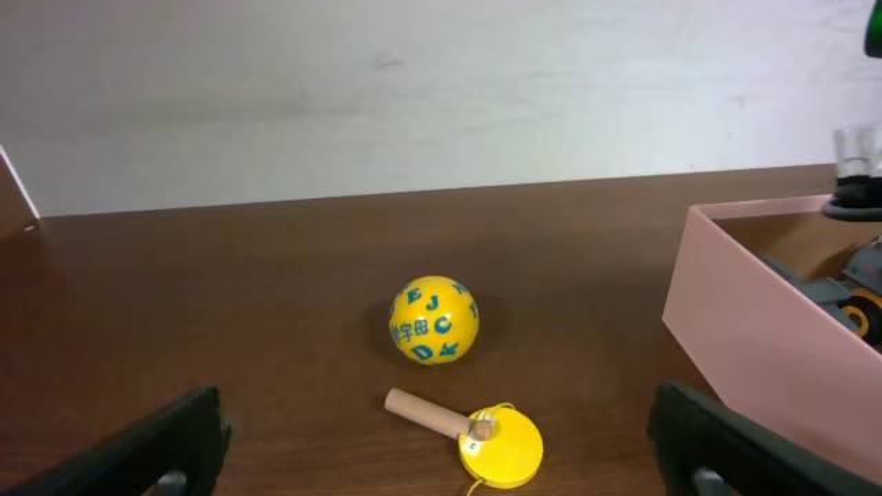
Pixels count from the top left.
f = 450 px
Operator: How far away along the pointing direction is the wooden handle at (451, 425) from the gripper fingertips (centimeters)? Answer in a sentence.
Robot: The axial distance from the jaws to the wooden handle at (451, 425) is 12.8 centimeters.
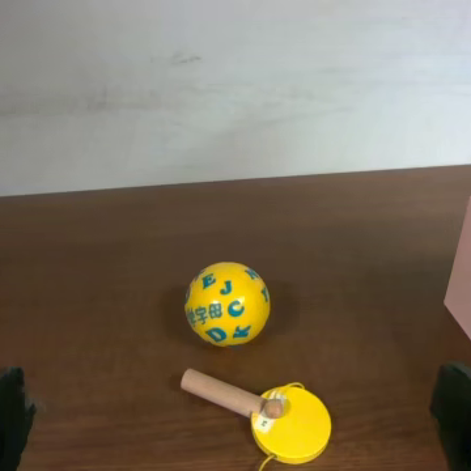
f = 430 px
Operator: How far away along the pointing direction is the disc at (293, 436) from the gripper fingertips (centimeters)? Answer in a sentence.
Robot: The axial distance from the jaws to the disc at (293, 436) is 10.6 centimeters.
